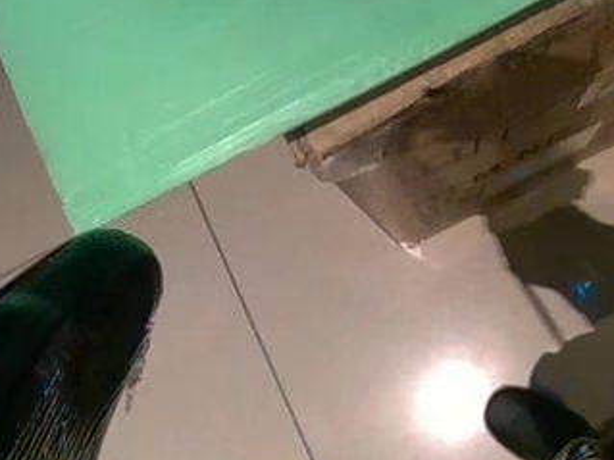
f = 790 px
1. Report the point-to-point distance between the spot at pixel (462, 108) and the spot at pixel (447, 289). Use cm.
44.9 cm
2. Report the point-to-point distance between the spot at pixel (268, 245) and the spot at pixel (58, 424). Use cm.
73.5 cm
3. Report the point-to-point distance between the spot at pixel (145, 2) and the spot at pixel (487, 131). Use cm.
20.4 cm
4. Check which of the spot at pixel (462, 108) and the spot at pixel (224, 47) is farther from the camera.
the spot at pixel (462, 108)
5. how far away is the spot at pixel (145, 2) from the camera in this shot
Use cm.
29.5 cm
6. quick check: the spot at pixel (487, 131) or the spot at pixel (447, 289) closer to cam?
the spot at pixel (487, 131)
7. Given the spot at pixel (268, 245) and the spot at pixel (58, 424), return the one closer to the camera.
the spot at pixel (58, 424)
